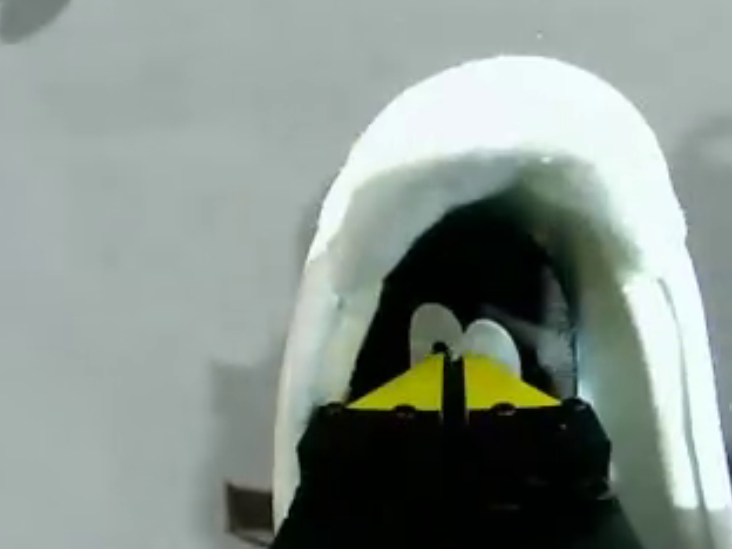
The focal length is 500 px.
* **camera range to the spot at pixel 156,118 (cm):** 18.8
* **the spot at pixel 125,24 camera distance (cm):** 20.0
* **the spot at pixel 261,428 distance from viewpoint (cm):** 16.4
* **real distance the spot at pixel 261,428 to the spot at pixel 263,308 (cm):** 4.2
